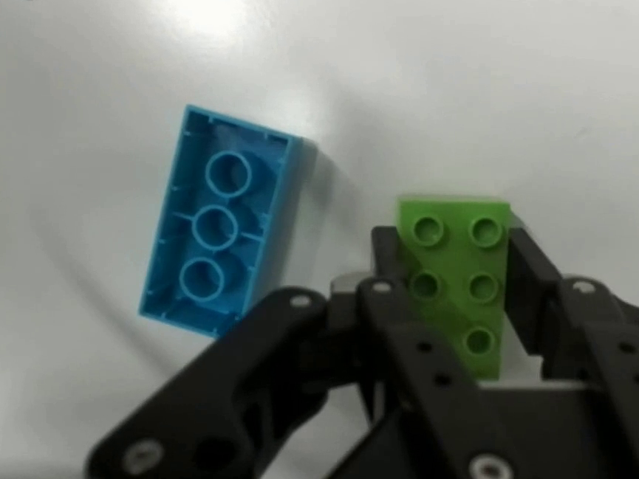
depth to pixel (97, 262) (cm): 19
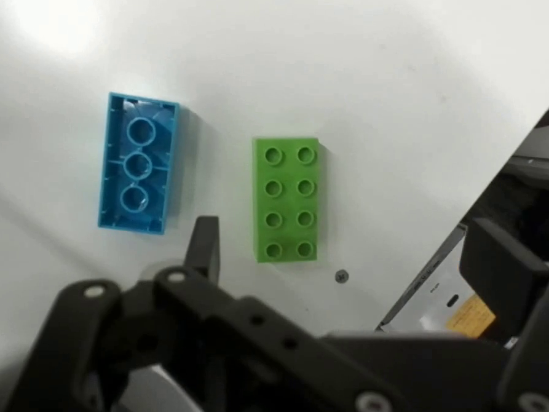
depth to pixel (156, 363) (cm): 12
